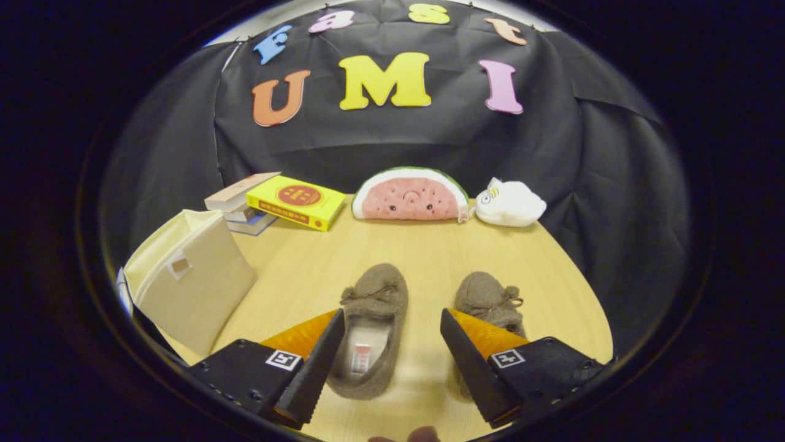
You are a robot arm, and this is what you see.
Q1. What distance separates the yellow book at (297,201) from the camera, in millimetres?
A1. 489 mm.

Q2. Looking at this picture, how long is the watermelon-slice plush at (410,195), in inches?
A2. 10.9 in.

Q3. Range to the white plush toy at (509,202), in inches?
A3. 17.1 in.

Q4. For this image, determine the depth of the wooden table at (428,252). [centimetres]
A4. 40.4 cm.

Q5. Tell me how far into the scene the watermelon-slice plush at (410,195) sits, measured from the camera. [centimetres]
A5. 47.3 cm.

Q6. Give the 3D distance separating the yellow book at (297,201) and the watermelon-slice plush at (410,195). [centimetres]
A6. 30.7 cm.

